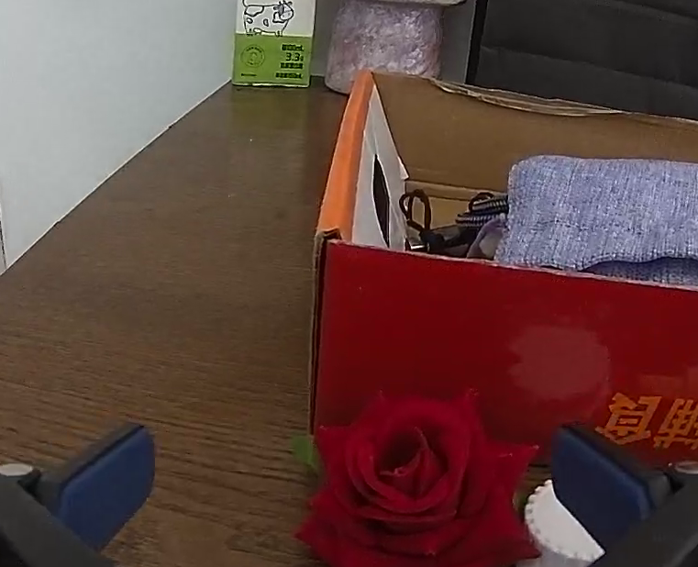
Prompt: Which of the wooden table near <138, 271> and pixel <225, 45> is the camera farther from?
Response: Pixel <225, 45>.

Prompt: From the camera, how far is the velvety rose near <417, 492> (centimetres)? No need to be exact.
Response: 15 cm.

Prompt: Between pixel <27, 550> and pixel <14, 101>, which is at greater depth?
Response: Pixel <14, 101>.

